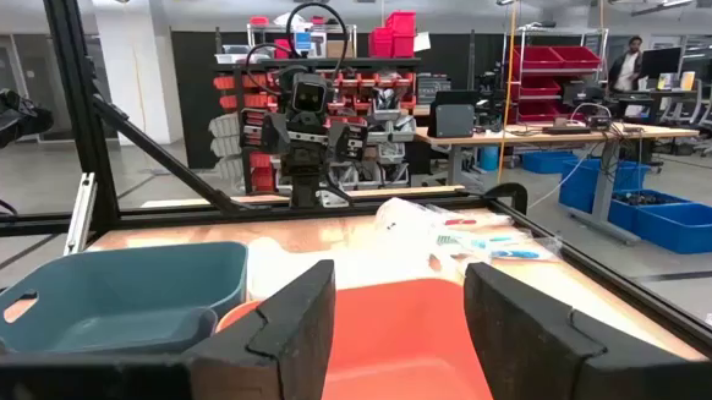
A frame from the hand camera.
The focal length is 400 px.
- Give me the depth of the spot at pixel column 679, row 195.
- 10.6 ft.
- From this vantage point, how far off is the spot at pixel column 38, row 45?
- 14.0 ft.
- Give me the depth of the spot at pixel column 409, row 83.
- 7.7 ft.
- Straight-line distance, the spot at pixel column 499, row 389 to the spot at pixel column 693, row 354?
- 1.3 ft.
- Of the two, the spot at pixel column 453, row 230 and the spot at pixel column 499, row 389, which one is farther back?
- The spot at pixel column 453, row 230.
